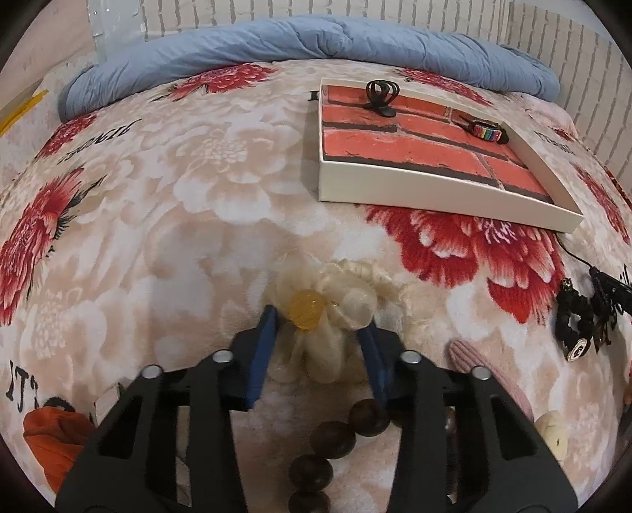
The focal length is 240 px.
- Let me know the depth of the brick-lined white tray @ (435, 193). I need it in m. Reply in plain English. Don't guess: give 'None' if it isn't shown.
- Along the camera's viewing axis, the brick-lined white tray @ (435, 193) is 0.162 m out.
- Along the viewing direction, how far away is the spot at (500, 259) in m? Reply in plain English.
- The distance from the camera to the spot at (500, 259) is 0.155 m.
